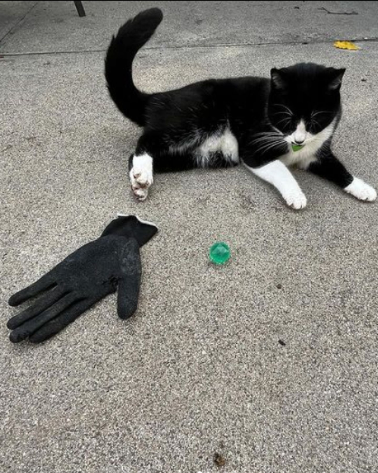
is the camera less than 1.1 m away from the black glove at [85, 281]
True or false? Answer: true
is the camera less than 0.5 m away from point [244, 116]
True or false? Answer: false
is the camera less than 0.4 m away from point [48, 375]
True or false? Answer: false
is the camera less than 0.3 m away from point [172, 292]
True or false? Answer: false
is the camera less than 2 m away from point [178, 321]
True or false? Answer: true
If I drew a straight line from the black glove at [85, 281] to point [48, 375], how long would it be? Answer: Around 12.0 cm, point to point.
